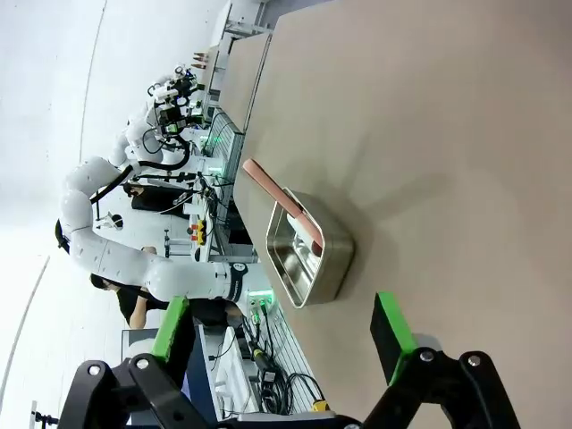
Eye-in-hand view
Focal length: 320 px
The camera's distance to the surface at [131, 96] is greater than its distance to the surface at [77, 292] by 1.26 m.
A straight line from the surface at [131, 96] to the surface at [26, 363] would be 4.03 m long.
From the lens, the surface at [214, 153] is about 2.34 m away.
